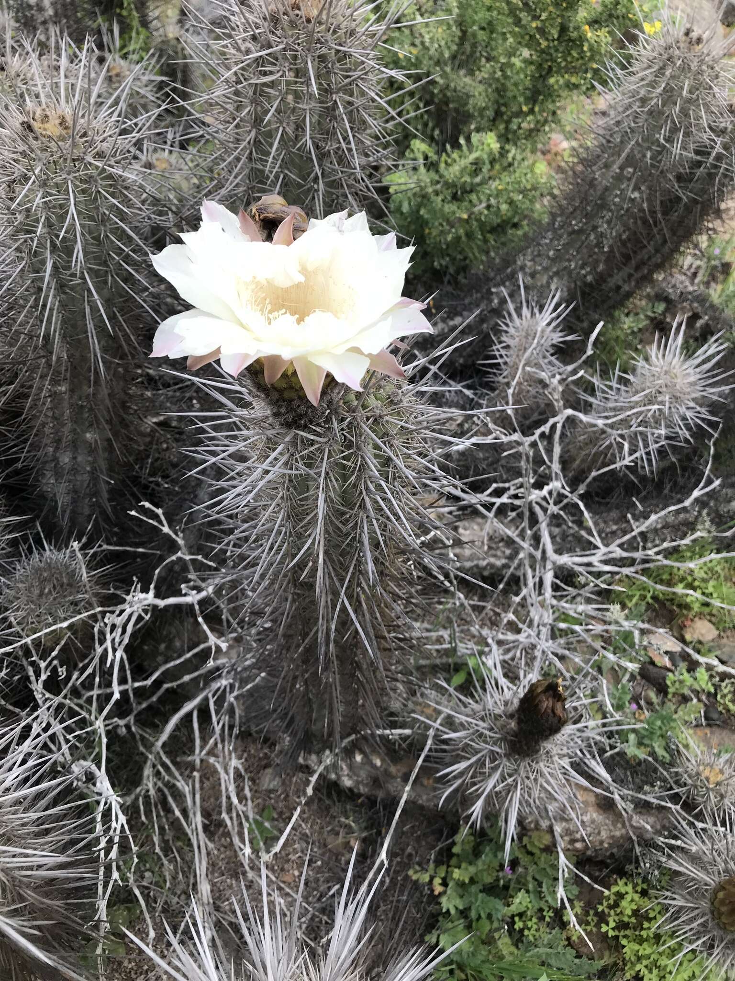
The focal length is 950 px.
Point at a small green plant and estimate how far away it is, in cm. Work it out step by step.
Position in the image: (651, 724)
Edges: (614, 709), (679, 731)
Span in pixels = √((679 - 614)² + (731 - 709)²) = 69 px
Physical span ≈ 5.1 cm
Distance = focal length · physical span / span in pixels = 950 · 5.1 / 69 = 70.2 cm
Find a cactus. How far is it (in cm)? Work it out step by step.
Position in the image: (314, 450)
Edges: (274, 195), (353, 733)
Span in pixels = √((353 - 274)² + (733 - 195)²) = 544 px
Physical span ≈ 26.4 cm
Distance = focal length · physical span / span in pixels = 950 · 26.4 / 544 = 46.1 cm
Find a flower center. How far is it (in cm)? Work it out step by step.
Position in the image: (300, 297)
Edges: (240, 297), (354, 296)
Span in pixels = √((354 - 240)² + (297 - 296)²) = 114 px
Physical span ≈ 4.9 cm
Distance = focal length · physical span / span in pixels = 950 · 4.9 / 114 = 40.8 cm
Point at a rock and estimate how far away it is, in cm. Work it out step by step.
Position in the image: (569, 833)
Edges: (302, 762), (661, 836)
Span in pixels = √((661 - 302)² + (836 - 762)²) = 367 px
Physical span ≈ 25.9 cm
Distance = focal length · physical span / span in pixels = 950 · 25.9 / 367 = 67.0 cm
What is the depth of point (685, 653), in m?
0.766
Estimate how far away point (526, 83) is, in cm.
87.9
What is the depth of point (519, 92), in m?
0.884
